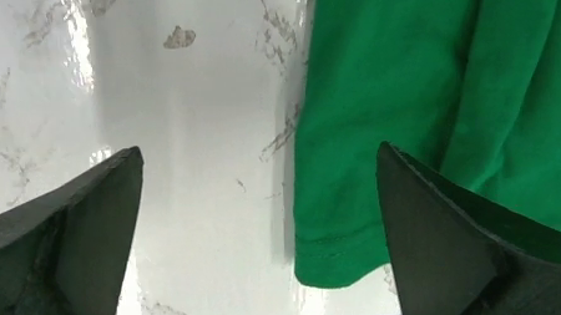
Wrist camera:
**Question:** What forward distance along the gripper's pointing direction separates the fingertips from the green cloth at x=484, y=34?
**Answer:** Approx. 46 mm.

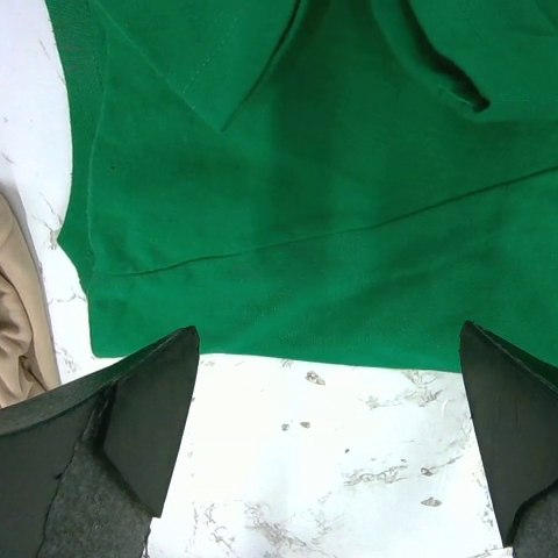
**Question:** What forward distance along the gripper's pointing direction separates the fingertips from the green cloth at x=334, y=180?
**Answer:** Approx. 59 mm.

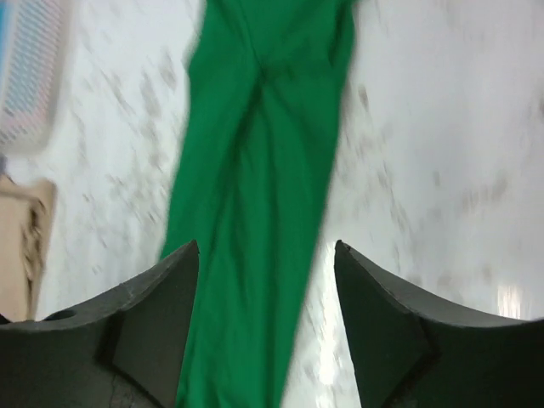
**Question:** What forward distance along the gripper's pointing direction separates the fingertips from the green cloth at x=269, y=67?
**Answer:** Approx. 246 mm.

